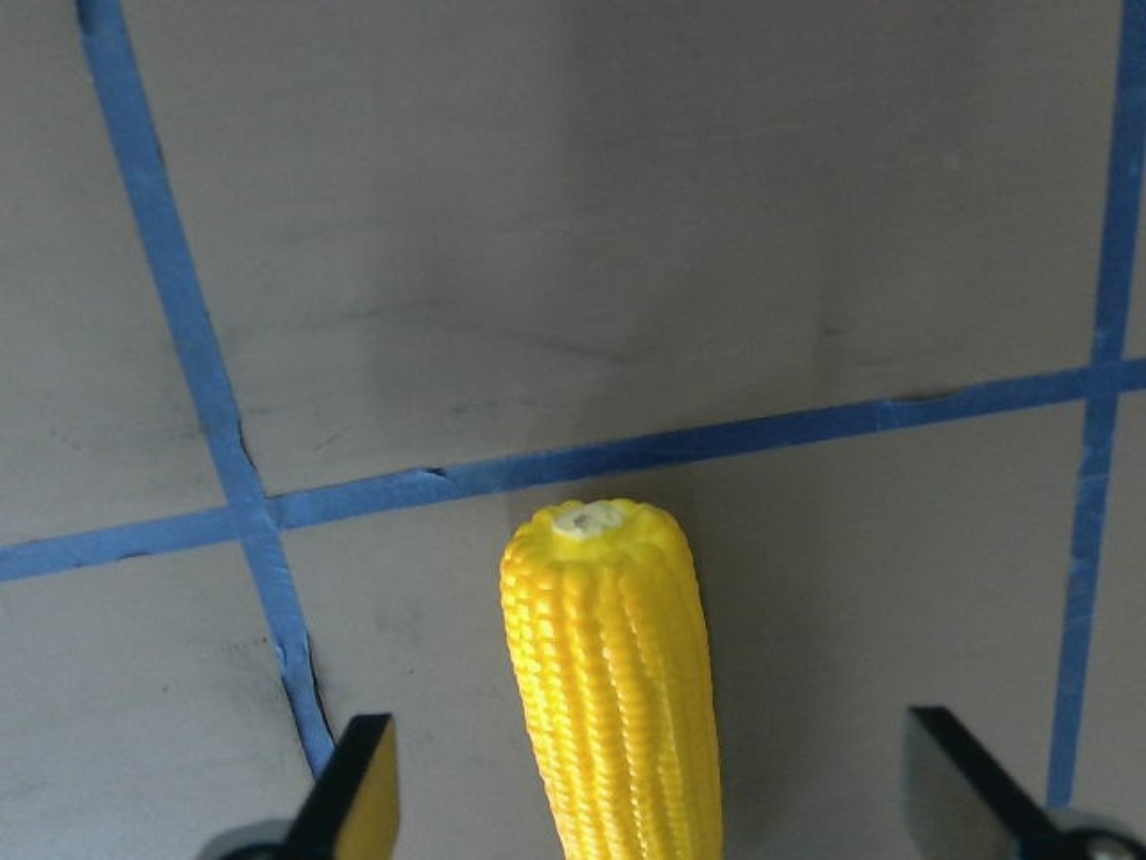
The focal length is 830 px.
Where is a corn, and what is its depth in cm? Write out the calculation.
Location: (606, 636)
Opposite edges: (521, 692), (710, 674)
Apparent size = √((710 - 521)² + (692 - 674)²) = 190 px
Actual size ≈ 4.9 cm
Depth = focal length × actual size / apparent size = 830 × 4.9 / 190 = 21.4 cm
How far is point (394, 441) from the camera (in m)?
0.219
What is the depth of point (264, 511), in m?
0.222
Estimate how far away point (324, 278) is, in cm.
20.2
